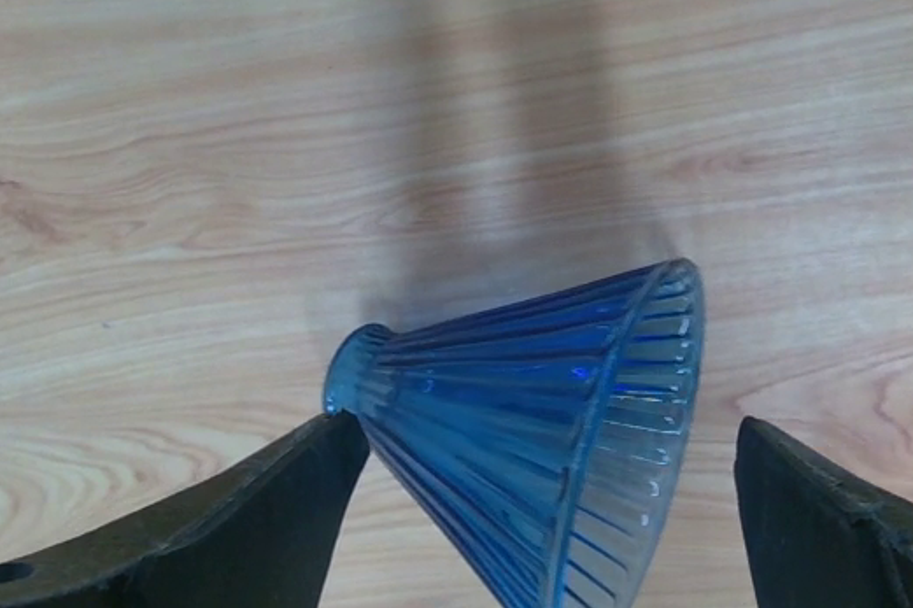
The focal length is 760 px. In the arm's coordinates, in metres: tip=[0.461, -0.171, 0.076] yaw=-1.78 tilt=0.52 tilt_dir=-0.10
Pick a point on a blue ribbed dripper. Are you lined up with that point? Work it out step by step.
Blue ribbed dripper: pixel (544, 442)
Spot straight below the gripper: (539, 430)
Error right in the image ≈ 0.002 m
Error up in the image ≈ 0.006 m
Image right, in the arm's axes = (cos(yaw), sin(yaw)) = (cos(-1.78), sin(-1.78)) = (-0.208, -0.978)
Image up, in the arm's axes = (-sin(yaw), cos(yaw)) = (0.978, -0.208)
Move = error right × image right + error up × image up = 0.002 × (-0.208, -0.978) + 0.006 × (0.978, -0.208) = (0.005, -0.003) m
Goal = tip + move = (0.461, -0.171) + (0.005, -0.003) = (0.466, -0.174) m
Length of the move = √(0.005² + (-0.003)²) = 0.006 m
Lined up (within 0.02 m)? 0.006 < 0.02, so yes
